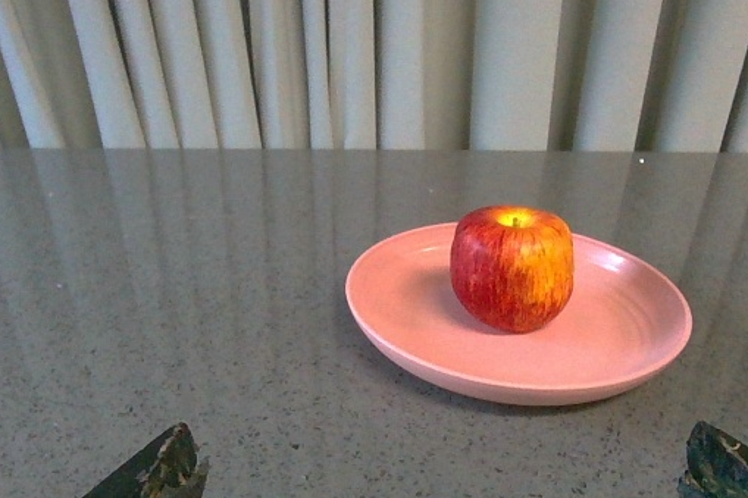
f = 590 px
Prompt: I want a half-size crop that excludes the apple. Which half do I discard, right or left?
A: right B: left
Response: A

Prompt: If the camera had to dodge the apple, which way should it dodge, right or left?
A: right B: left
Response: B

